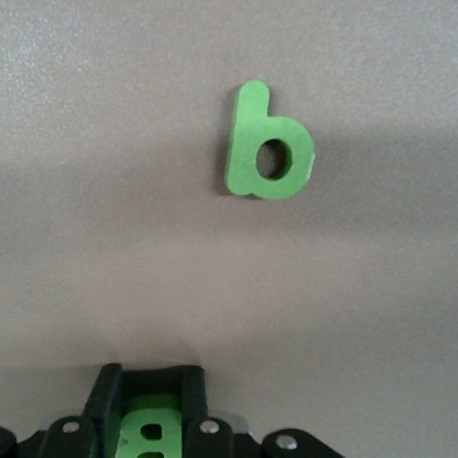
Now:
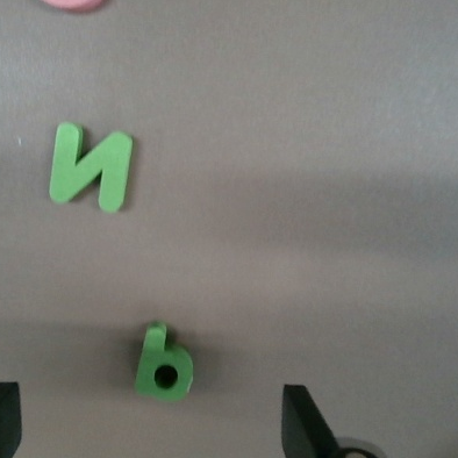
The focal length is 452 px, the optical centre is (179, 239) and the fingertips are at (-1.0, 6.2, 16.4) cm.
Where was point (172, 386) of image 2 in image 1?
[284, 173]
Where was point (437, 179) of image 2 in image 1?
out of view
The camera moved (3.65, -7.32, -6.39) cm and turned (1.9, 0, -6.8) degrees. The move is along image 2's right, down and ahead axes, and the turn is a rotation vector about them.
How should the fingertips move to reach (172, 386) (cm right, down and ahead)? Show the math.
In image 1: (284, 173)
Lens distortion: small
With the camera's turn undone = (284, 173) rotated by (-1.9, 0, 6.8) degrees = (290, 201)
Parallax in y = 201 − 386 = -185 px
Pixels from centre = 201 − 239 = -38 px
Depth = (focal length × move down − pixels from centre × move ahead) / parallax = (452 × (-7.32) − (-38) × (-6.39)) / (-185) = (-3308.64 − 242.82) / (-185) = -3551.46 / (-185) = 19.2 cm
Right of the camera = (x − centre x) × depth / focal length = (172 − 179) × 19.2 / 452 = -0.3 cm
Down from the camera = (y − centre y) × depth / focal length = (386 − 239) × 19.2 / 452 = 6.2 cm
From the fingertips = (right, down, depth) − fingertips = (-0.3, 6.2, 19.2) − (-1.0, 6.2, 16.4) = (0.7, 0.0, 2.8) cm
If I closed now, would that point be between the fingertips? no
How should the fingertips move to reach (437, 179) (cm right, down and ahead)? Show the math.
In image 1: out of view, so can't triangulate
Estimated depth ≈ 17.8 cm
Right of the camera = (x − centre x) × depth / focal length = (437 − 179) × 17.8 / 452 = 10.2 cm
Down from the camera = (y − centre y) × depth / focal length = (179 − 239) × 17.8 / 452 = -2.4 cm
From the fingertips = (right, down, depth) − fingertips = (10.2, -2.4, 17.8) − (-1.0, 6.2, 16.4) = (11.2, -8.6, 1.4) cm
If I closed now, would that point be between the fingertips? no
